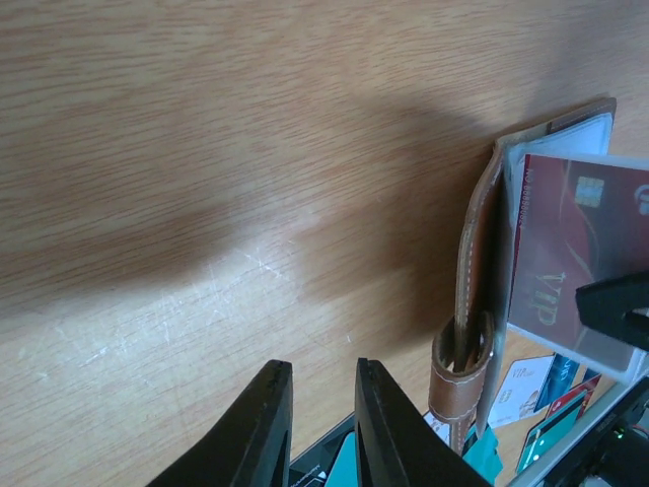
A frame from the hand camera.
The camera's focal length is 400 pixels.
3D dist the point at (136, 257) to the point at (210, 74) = 5 centimetres
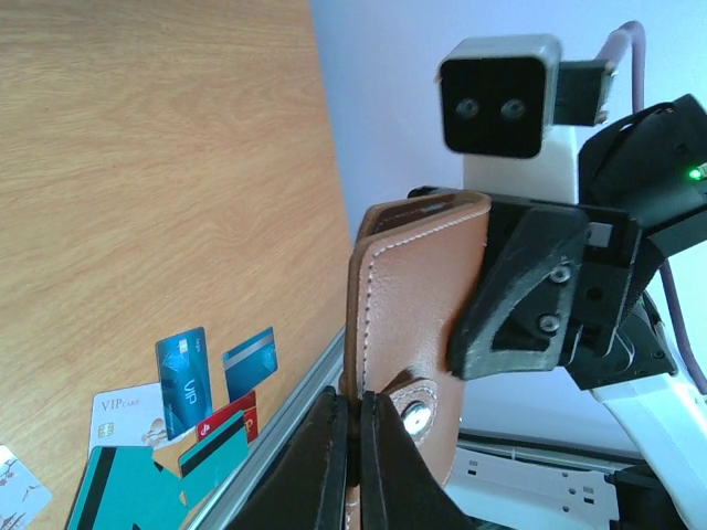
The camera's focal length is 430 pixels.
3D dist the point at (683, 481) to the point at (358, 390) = 34 centimetres
